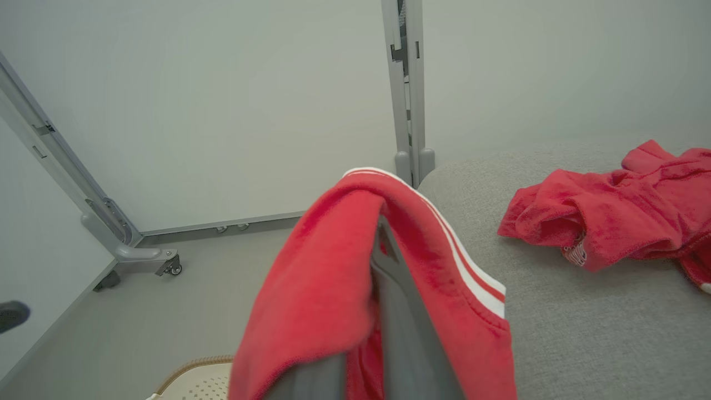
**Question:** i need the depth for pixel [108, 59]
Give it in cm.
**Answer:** 63.9 centimeters

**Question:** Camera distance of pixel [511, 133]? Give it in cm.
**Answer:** 71.6 centimeters

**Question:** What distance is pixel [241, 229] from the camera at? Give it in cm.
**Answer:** 99.6 centimeters

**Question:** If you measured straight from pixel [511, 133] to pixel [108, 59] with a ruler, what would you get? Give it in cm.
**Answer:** 103.5 centimeters

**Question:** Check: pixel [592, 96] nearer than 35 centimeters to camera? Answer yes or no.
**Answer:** no

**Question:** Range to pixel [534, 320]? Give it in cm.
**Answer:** 22.2 centimeters

